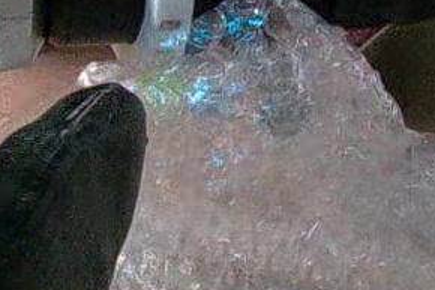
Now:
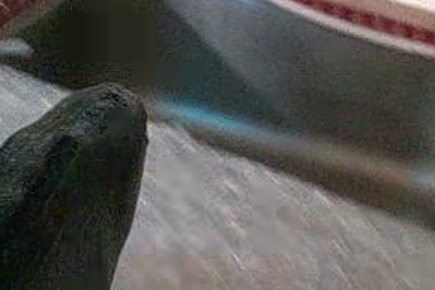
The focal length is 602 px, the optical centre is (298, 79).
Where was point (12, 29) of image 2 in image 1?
hidden
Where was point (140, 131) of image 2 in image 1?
on the gripper
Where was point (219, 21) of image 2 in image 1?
out of view
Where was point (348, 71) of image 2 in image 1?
out of view
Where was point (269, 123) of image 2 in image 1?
out of view
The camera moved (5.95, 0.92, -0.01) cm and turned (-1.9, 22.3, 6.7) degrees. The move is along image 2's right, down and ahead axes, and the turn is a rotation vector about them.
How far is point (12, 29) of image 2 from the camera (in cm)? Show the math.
Match in image 1: hidden, so can't triangulate
Estimated depth ≈ 36.5 cm
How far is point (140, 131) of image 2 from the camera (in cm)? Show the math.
Match in image 1: it moves with the camera, so can't triangulate
Estimated depth ≈ 9.3 cm
